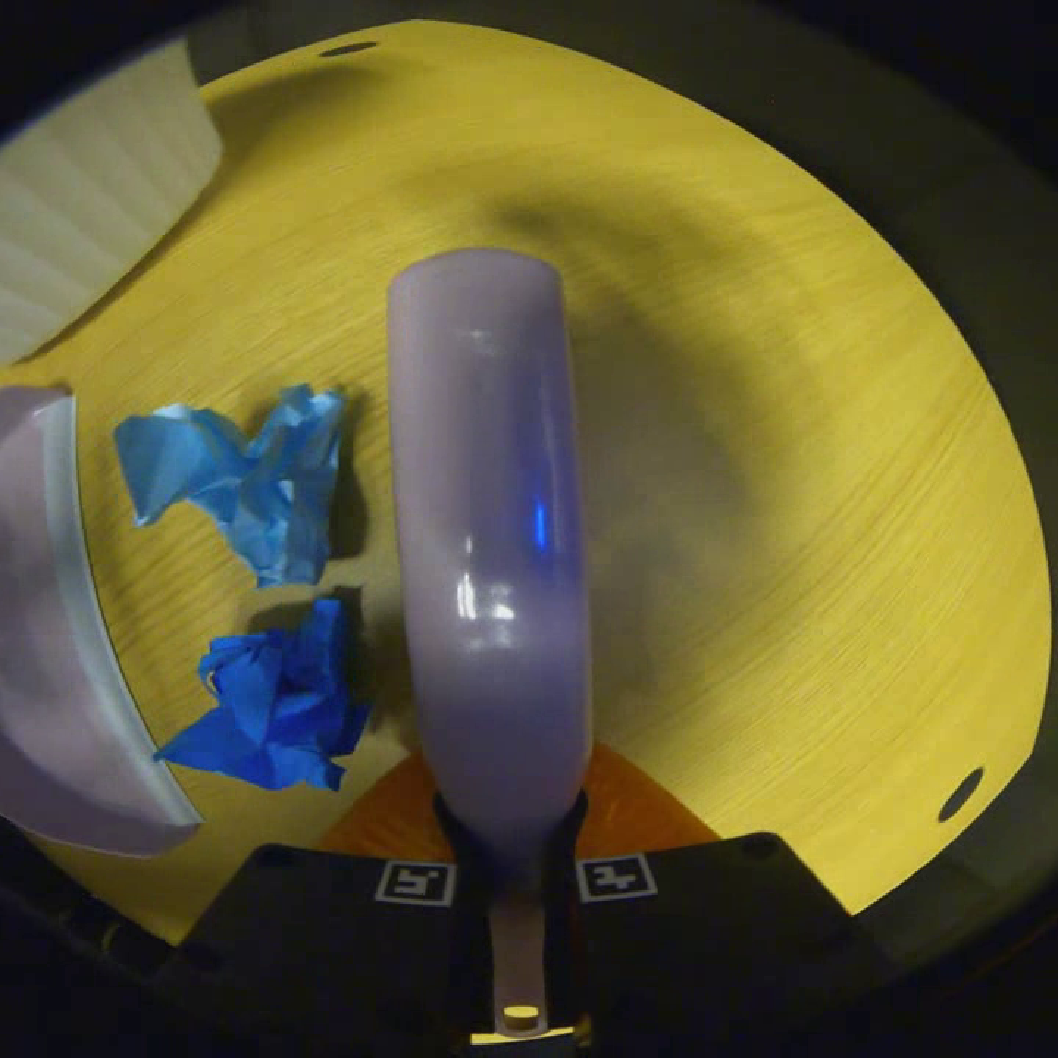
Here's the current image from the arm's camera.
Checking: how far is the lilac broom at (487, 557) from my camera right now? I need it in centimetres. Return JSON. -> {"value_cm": 8.6}
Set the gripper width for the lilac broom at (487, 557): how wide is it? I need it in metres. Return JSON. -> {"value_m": 0.037}
